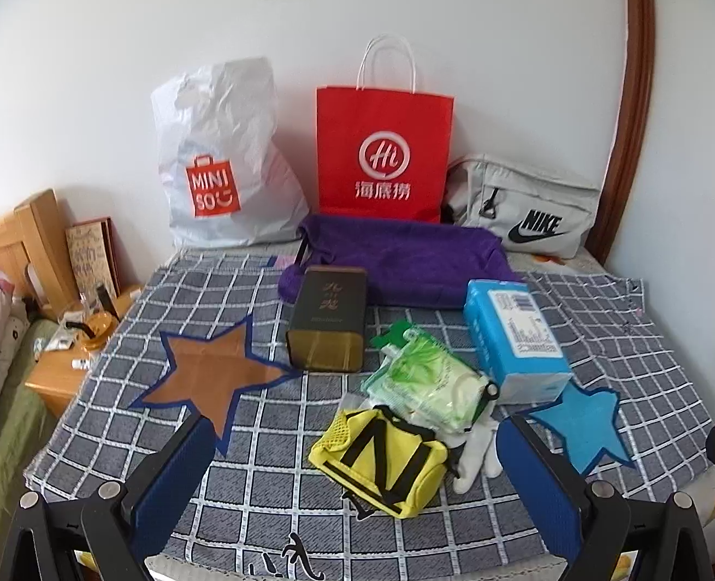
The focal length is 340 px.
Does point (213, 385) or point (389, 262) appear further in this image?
point (389, 262)

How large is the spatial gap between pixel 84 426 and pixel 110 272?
0.591 metres

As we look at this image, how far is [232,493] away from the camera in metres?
0.234

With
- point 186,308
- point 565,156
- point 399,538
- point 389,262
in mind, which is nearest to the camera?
point 399,538

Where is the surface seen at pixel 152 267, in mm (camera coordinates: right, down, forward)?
(-538, -72, 767)

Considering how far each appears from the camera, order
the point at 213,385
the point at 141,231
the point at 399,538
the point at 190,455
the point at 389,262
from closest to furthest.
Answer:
the point at 190,455, the point at 399,538, the point at 213,385, the point at 389,262, the point at 141,231

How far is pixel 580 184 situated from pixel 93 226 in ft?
3.685

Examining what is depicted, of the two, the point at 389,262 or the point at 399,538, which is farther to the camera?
the point at 389,262

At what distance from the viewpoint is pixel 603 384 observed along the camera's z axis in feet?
1.080

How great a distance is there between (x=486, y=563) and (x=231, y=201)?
0.555 meters

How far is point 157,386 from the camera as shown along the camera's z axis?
12.45 inches

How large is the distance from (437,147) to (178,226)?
475 mm

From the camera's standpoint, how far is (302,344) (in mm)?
335

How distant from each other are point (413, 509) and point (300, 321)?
0.206 m

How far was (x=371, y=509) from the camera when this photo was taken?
0.234 m

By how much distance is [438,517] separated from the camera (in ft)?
0.746

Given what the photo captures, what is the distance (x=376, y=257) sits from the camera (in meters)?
0.525

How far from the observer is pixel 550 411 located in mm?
311

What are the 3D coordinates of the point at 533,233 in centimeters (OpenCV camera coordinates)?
(34.1, -11.7, 58.5)

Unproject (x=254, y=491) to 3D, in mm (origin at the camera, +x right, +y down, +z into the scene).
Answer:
(-88, 169, 239)

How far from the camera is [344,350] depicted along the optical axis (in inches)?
13.25

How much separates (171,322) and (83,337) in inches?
8.16
